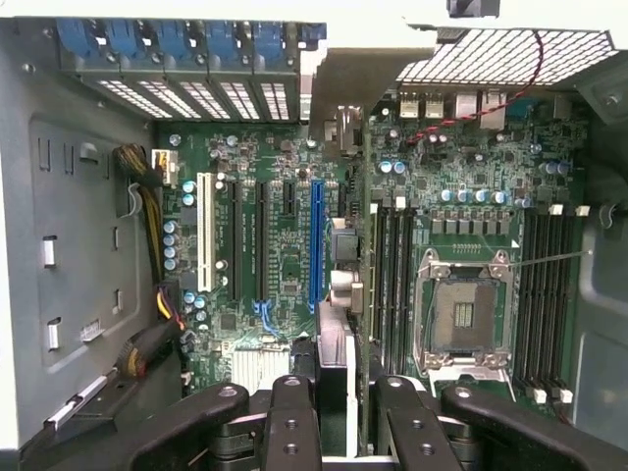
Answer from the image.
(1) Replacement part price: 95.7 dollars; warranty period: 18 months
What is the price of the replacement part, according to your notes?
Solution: The replacement part costs 95.7 dollars.
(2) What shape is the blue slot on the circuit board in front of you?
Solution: Long, thin and straight
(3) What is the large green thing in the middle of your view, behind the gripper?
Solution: It is a computer motherboard inside a metal case.
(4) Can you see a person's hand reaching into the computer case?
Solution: No, there isn't one.
(5) the empty CPU socket at (463, 315) broader than 7 cm
Solution: No.
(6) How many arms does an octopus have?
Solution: An octopus has eight arms.
